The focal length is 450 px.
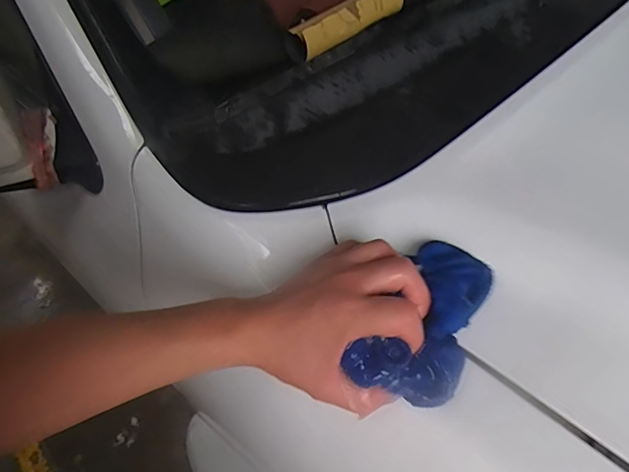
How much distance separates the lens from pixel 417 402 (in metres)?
0.307

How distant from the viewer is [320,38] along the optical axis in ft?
1.619

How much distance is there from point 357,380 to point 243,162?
0.842 feet

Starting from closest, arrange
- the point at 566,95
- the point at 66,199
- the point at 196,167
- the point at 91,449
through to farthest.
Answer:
the point at 196,167 < the point at 566,95 < the point at 66,199 < the point at 91,449

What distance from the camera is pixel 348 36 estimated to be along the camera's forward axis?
20.45 inches

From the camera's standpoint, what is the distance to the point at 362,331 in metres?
0.299

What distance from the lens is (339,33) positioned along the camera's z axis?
0.508m

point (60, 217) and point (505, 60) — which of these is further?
point (60, 217)

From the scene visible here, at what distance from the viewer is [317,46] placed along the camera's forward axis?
1.636 feet

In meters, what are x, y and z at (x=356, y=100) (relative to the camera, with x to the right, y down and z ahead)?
(0.047, -0.155, 0.519)

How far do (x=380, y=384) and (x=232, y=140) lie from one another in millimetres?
291

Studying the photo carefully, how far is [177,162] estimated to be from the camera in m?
0.469

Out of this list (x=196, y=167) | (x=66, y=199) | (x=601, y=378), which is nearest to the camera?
(x=196, y=167)

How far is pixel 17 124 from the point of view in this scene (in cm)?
52.2

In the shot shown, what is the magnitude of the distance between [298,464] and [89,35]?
0.516m

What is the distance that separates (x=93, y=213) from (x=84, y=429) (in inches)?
48.53

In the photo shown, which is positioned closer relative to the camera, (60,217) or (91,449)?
(60,217)

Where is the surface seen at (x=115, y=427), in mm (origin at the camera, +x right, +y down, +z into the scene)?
(-672, 646, 1467)

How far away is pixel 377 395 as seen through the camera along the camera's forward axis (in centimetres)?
30.9

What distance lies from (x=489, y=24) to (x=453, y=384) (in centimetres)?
47.6

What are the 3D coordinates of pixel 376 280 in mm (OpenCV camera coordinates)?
(43, 31, 315)

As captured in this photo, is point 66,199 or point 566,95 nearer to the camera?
point 566,95

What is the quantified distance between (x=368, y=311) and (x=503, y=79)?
36.6cm
